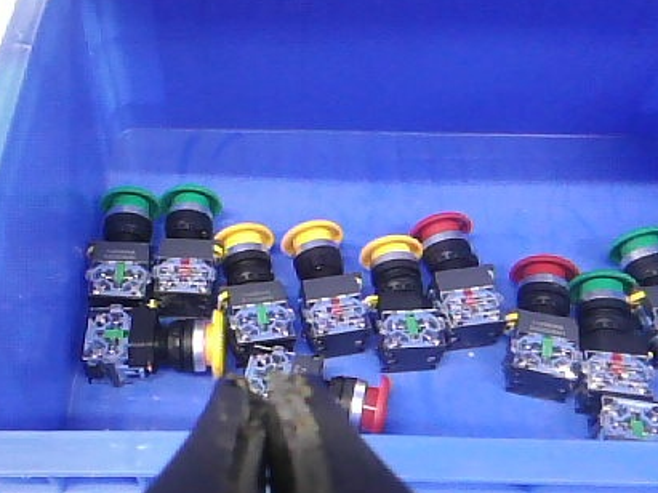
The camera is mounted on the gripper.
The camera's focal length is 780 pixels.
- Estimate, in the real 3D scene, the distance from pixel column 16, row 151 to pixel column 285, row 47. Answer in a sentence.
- As the crow flies, pixel column 16, row 151 to pixel column 285, row 47 is 21.5 centimetres.
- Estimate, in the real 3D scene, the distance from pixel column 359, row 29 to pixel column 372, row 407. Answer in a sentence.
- As the crow flies, pixel column 359, row 29 to pixel column 372, row 407 is 23.4 centimetres.
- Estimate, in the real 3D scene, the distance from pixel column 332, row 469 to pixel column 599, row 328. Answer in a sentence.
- As the crow flies, pixel column 332, row 469 to pixel column 599, row 328 is 38.4 centimetres.
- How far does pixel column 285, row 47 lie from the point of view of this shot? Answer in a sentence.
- Pixel column 285, row 47 is at a depth of 49.9 centimetres.
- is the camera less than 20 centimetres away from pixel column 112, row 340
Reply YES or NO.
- NO
